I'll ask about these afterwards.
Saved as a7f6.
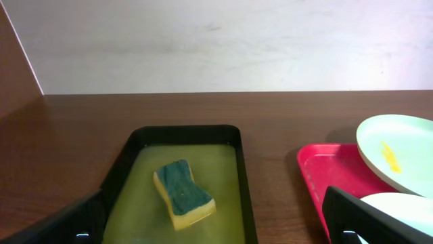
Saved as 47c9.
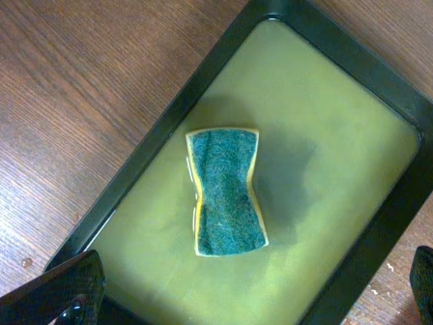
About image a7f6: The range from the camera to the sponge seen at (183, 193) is 10.9 inches.
